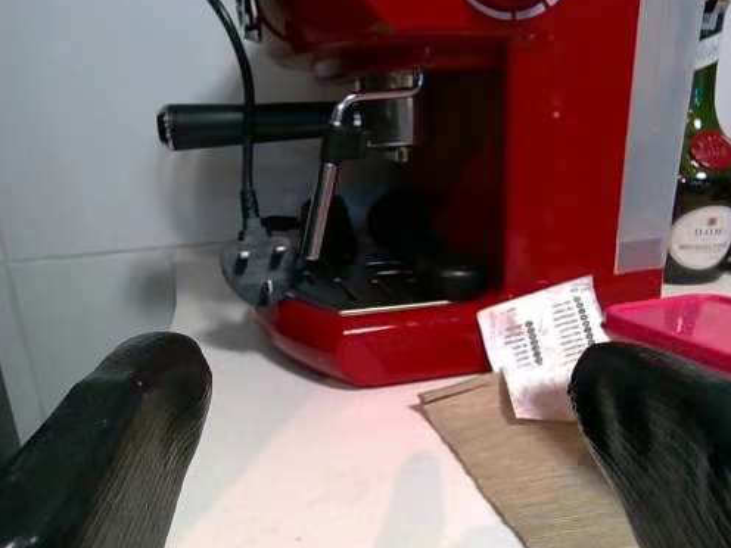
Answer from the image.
Input: Is the spot at pixel (426, 97) nearer to the camera than the spot at pixel (660, 324), or the other way round?
Output: Looking at the spot at pixel (660, 324) and the spot at pixel (426, 97), the camera sits closer to the spot at pixel (660, 324).
Input: depth from camera for the spot at pixel (410, 430)
Give it in millimetres. A rough figure will do.
Output: From where the picture was taken, the spot at pixel (410, 430) is about 297mm away.
Input: Which lies at a shorter distance from the camera: the spot at pixel (699, 123) or the spot at pixel (473, 500)?
Output: Out of the spot at pixel (699, 123) and the spot at pixel (473, 500), closest to the camera is the spot at pixel (473, 500).
Input: Give me the depth of the spot at pixel (522, 391). Give it in millimetres. A rough figure will do.
Output: The spot at pixel (522, 391) is at a depth of 308mm.
Input: Estimate depth: the spot at pixel (16, 224). Give it in millimetres. A rough figure will do.
Output: By my estimate, the spot at pixel (16, 224) is 503mm from the camera.
